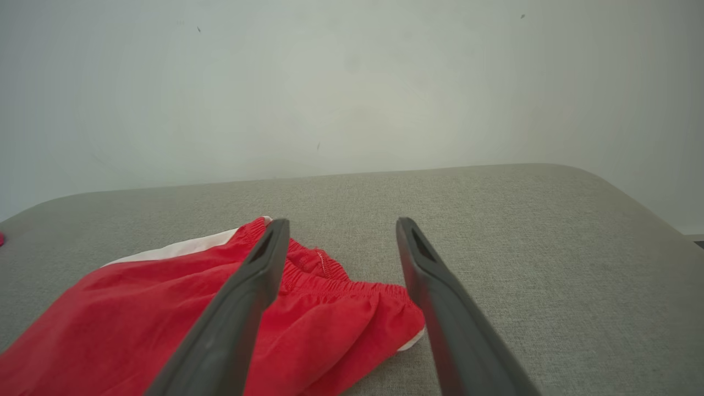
Operator: Give the depth of pixel x=367, y=355 relative to the camera.
Robot: about 14.8 cm
Operator: What's the spatial distance between pixel x=543, y=90 and pixel x=367, y=355?
Robot: about 54.3 cm
Operator: In this picture, how far from the camera is pixel x=554, y=330?
Robot: about 17.9 cm
